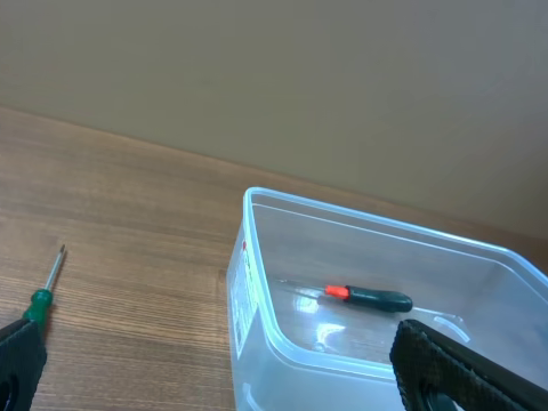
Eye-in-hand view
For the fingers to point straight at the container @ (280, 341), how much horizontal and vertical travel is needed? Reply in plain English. It needs 1.3 inches right and 3.2 inches down.
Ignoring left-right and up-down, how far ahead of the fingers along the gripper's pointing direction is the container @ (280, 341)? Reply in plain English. 3.0 inches ahead.
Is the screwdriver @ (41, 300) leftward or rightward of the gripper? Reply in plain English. The screwdriver @ (41, 300)? left.
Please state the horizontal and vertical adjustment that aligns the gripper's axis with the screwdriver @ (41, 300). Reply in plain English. Move 5.3 inches left and 4.4 inches down.
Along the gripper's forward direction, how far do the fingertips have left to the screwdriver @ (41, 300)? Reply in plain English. Looks like 5.7 inches.
